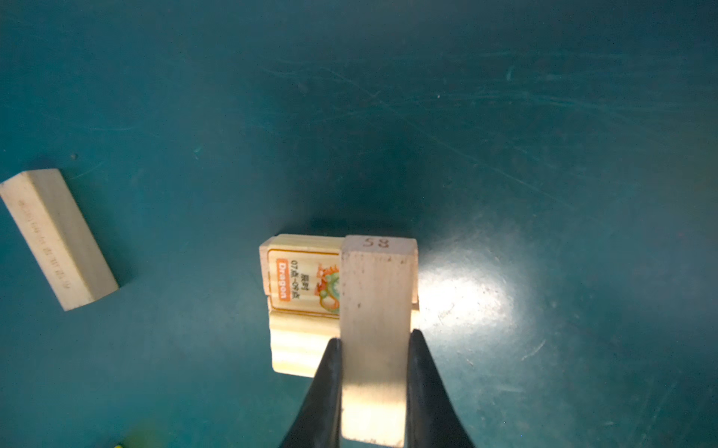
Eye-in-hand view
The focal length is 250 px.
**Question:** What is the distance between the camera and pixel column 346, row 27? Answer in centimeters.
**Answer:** 10.9 centimetres

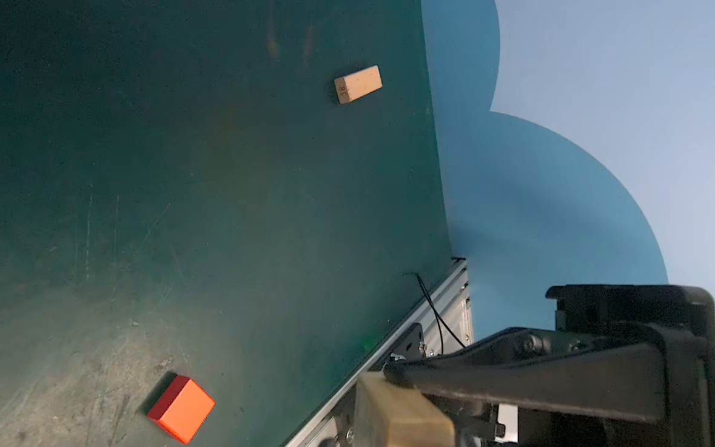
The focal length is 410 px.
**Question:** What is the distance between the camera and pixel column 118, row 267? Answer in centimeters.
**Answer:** 27.1 centimetres

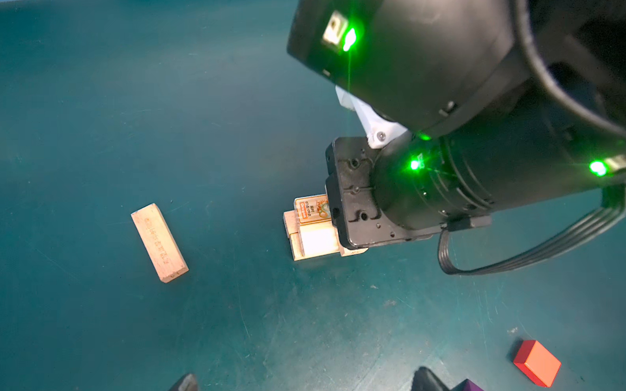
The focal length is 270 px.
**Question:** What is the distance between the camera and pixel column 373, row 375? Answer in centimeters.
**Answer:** 24.5 centimetres

